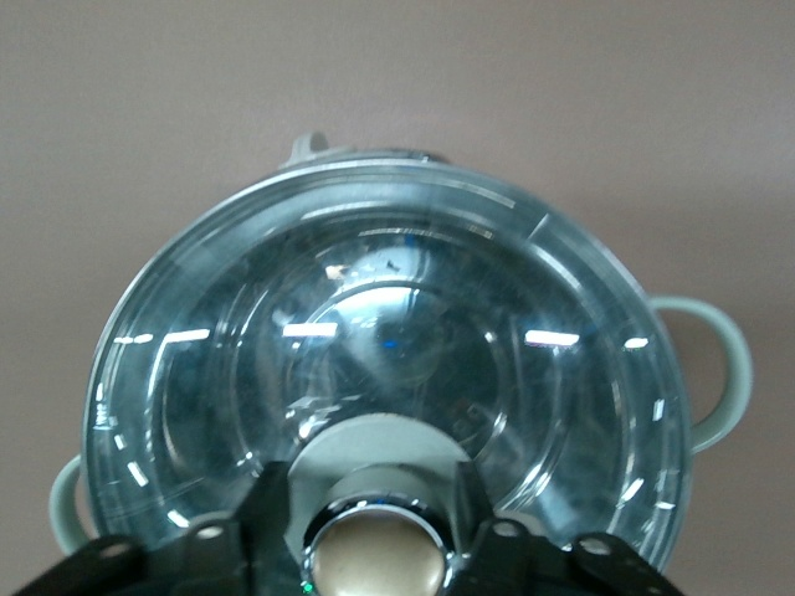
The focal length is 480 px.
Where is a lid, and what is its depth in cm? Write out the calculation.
Location: (404, 284)
Endpoints: (100, 343), (676, 364)
Size in pixels = √((676 − 100)² + (364 − 343)²) = 576 px
Real size ≈ 21.9 cm
Distance = focal length × real size / size in pixels = 480 × 21.9 / 576 = 18.2 cm
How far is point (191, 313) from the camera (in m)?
0.195
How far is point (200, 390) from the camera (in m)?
0.205
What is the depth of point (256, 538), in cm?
12.4
